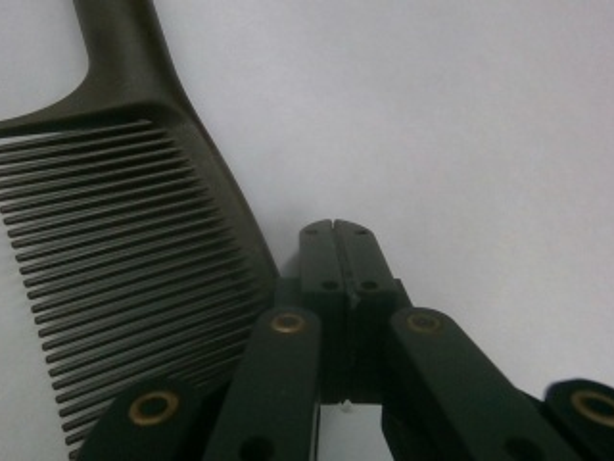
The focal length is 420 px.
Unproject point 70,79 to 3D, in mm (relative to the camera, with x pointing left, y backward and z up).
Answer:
(61, -104, 38)

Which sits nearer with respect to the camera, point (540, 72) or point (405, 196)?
point (405, 196)

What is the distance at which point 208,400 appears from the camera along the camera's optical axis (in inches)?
2.24

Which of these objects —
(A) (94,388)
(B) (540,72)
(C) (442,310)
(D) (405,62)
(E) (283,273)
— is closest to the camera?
(A) (94,388)

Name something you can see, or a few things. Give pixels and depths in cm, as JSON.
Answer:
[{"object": "long dark plastic comb", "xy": [123, 231], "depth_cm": 8.1}]

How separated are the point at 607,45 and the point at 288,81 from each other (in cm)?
17.3

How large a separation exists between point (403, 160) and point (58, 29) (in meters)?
0.105

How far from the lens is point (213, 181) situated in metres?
0.090

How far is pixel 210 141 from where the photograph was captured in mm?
106

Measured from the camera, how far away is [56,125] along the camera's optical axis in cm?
9.6

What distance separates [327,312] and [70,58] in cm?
9.3

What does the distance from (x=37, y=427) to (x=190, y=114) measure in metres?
0.074

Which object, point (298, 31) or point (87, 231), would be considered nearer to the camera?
point (87, 231)

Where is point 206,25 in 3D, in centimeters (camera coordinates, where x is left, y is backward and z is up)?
(3.0, -12.3, 6.1)

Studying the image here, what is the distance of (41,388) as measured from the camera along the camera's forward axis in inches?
3.28

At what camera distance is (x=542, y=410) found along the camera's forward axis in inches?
2.23

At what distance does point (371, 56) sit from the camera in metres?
0.144

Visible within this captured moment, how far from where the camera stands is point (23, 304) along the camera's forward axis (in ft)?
0.283
